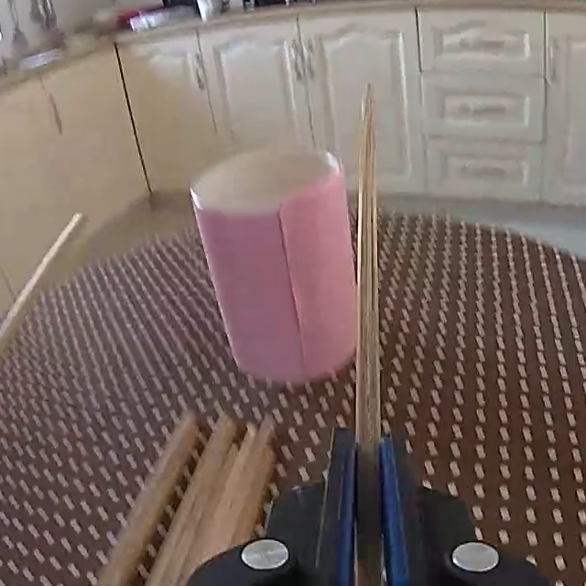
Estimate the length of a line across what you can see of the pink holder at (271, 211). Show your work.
True size ≈ 13.0 cm
Edge pixels: (262, 151), (298, 381)
Size in pixels = √((298 − 262)² + (381 − 151)²) = 233 px
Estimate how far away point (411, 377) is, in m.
0.301
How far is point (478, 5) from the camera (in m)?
1.516
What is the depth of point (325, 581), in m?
0.075
